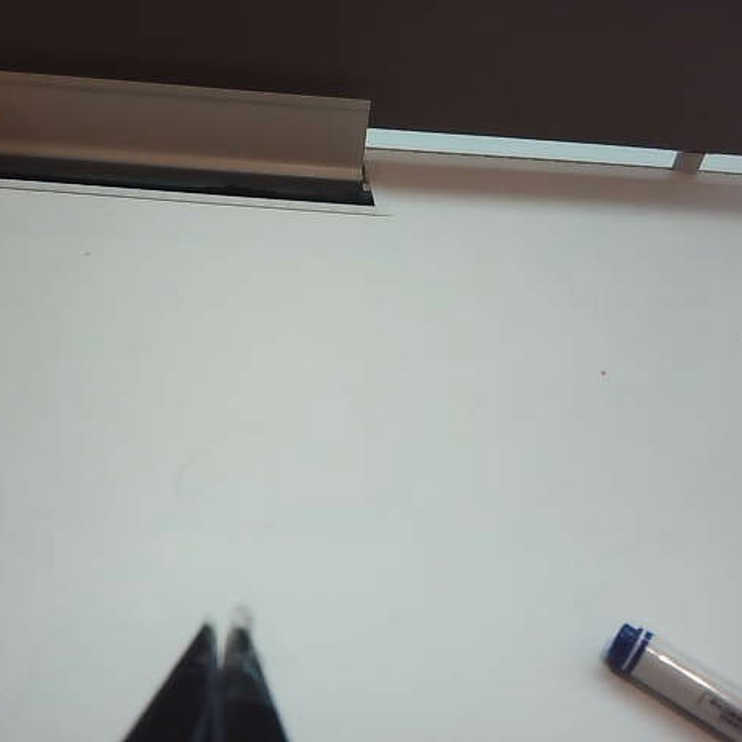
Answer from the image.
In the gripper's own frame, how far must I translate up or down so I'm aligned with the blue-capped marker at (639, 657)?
11.3 cm down

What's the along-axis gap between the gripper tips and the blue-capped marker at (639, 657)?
roughly 9.2 cm

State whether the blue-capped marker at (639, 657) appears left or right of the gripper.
right

